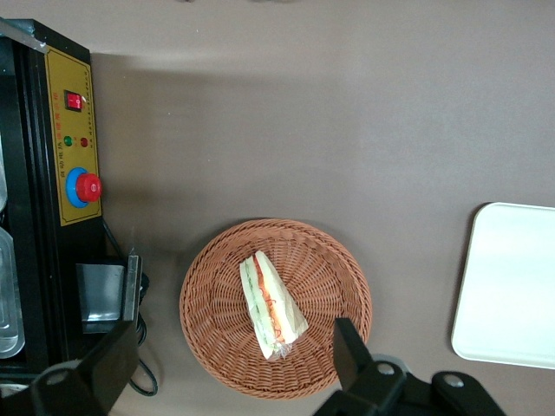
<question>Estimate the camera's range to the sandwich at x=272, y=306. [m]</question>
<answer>Estimated at 0.464 m.</answer>
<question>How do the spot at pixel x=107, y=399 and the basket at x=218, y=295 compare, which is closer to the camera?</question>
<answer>The spot at pixel x=107, y=399, I think.</answer>
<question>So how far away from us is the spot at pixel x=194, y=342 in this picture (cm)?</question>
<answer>Maybe 52.3 cm.</answer>
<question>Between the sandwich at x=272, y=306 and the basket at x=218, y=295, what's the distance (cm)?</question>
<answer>12.9 cm</answer>
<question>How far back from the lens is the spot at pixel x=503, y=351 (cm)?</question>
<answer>That's 55.7 cm.</answer>
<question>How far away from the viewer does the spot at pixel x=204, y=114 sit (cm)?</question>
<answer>It's about 52.6 cm away.</answer>
